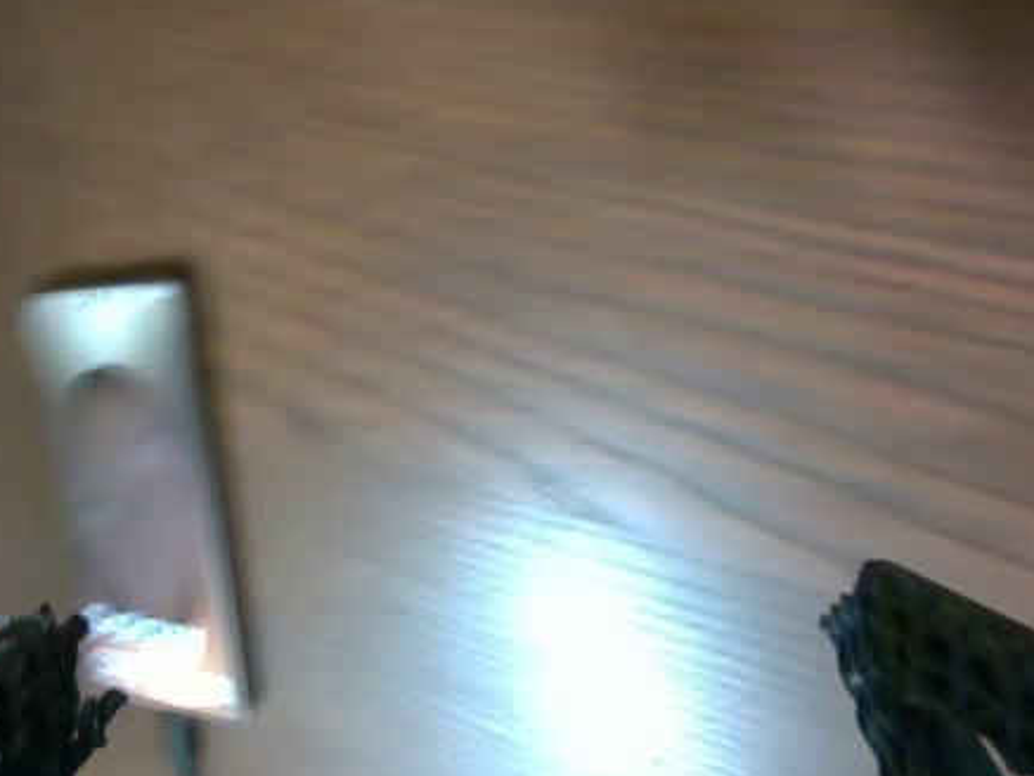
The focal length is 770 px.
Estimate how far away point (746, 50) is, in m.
0.180
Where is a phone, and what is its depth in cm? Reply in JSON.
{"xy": [114, 322], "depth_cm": 26.8}
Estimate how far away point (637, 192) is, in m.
0.195
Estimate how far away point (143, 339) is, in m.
0.262
